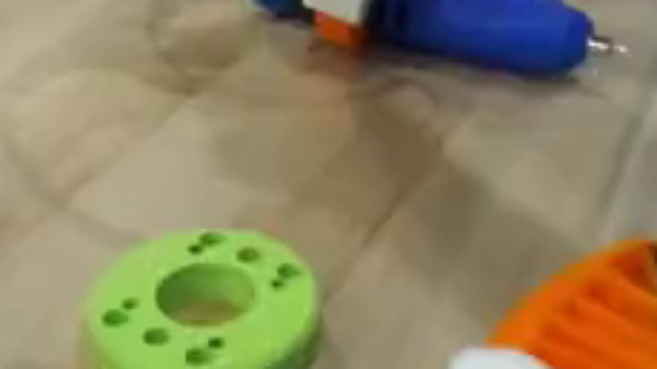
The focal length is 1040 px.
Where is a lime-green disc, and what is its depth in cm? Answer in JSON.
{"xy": [201, 310], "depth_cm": 41.3}
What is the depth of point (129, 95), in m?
0.557
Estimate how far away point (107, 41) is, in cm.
60.8
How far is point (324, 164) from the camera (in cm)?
51.3
